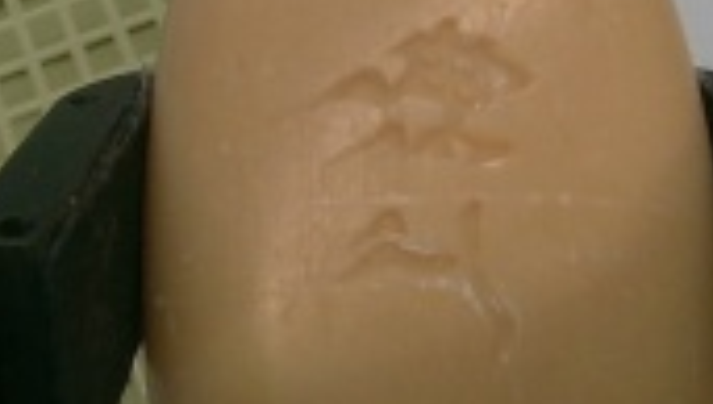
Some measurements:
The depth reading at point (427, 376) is seven centimetres.
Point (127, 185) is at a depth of eight centimetres.
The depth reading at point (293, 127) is eight centimetres.
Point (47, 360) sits seven centimetres from the camera.
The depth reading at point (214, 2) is eight centimetres.
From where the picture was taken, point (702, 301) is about eight centimetres away.
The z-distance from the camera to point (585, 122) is eight centimetres.
